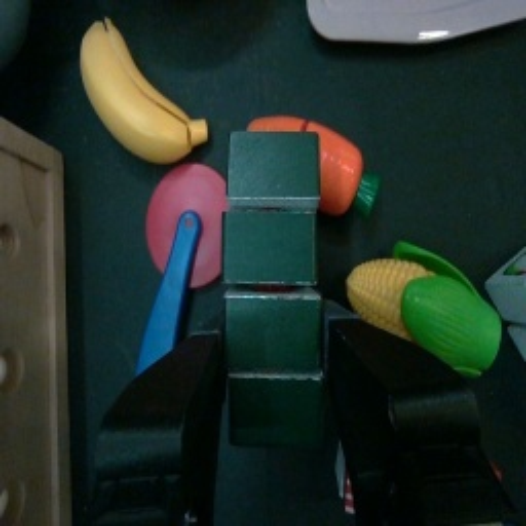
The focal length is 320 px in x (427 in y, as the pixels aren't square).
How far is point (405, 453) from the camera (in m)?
0.072
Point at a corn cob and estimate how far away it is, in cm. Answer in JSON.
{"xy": [395, 292], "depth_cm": 16.2}
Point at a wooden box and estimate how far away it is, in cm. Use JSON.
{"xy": [38, 309], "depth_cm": 18.9}
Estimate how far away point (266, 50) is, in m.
0.208
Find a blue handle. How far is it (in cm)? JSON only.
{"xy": [183, 227], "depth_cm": 19.3}
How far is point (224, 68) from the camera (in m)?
0.209
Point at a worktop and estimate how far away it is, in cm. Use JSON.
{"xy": [124, 288], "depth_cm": 21.0}
